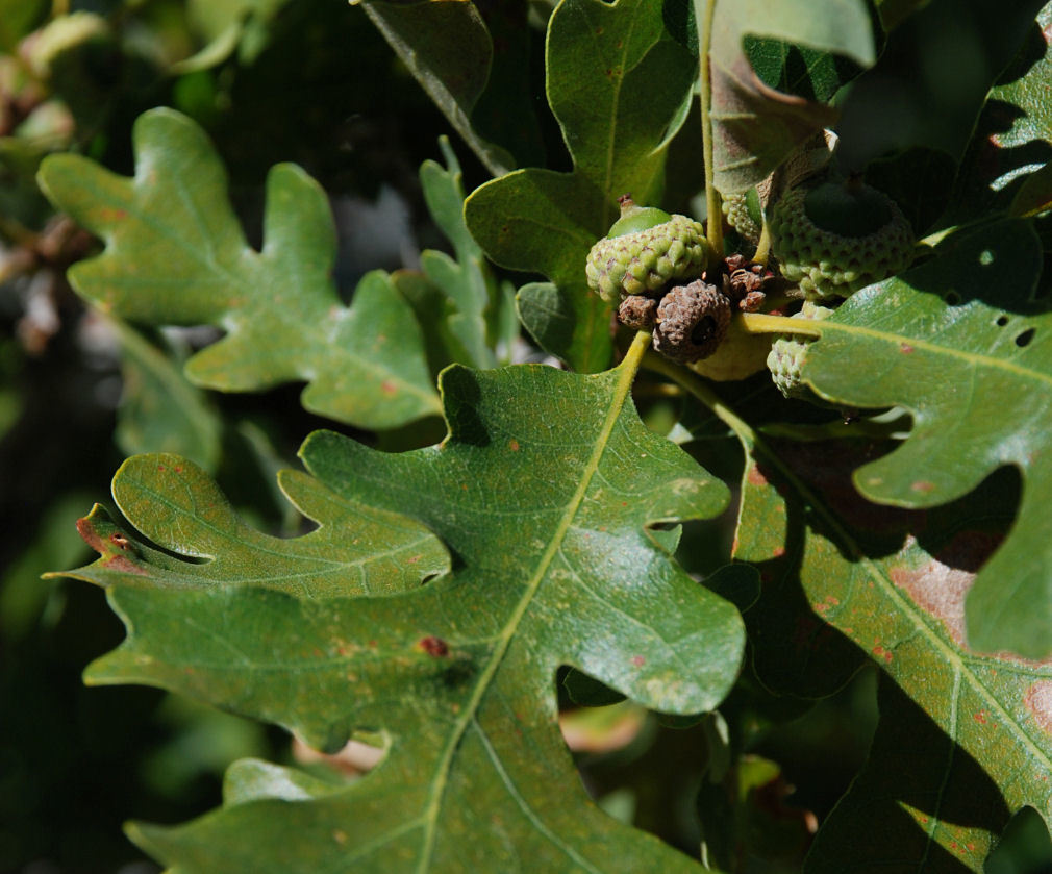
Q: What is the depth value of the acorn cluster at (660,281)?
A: 18.0 cm
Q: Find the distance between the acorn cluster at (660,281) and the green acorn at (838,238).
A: 1.9 cm
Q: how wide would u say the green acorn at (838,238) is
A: 1.5 cm
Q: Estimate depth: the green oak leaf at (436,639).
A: 15.8 cm
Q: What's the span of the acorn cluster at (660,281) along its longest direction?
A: 1.9 cm
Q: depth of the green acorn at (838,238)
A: 17.6 cm
